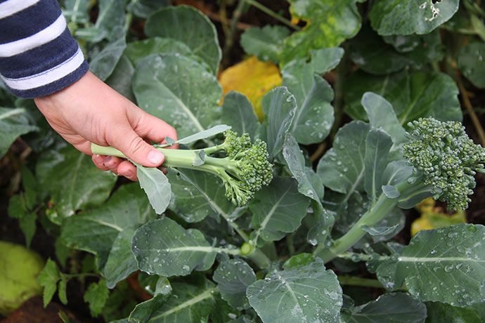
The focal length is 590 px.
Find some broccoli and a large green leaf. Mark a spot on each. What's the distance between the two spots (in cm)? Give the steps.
Broccoli: pixel (226, 163), depth ≈ 49.5 cm
Large green leaf: pixel (406, 95), depth ≈ 67.3 cm
Offset in the image plane ≈ 21.6 cm
Depth offset = 67.3 − 49.5 = 17.8 cm
Distance = √(offset in the image plane² + depth offset²) = √(21.6² + 17.8²) = 28.0 cm
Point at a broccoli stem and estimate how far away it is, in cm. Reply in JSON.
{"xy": [370, 220], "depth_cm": 53.0}
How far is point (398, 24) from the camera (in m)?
0.588
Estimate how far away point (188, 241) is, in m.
0.542
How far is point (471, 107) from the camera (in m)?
0.769
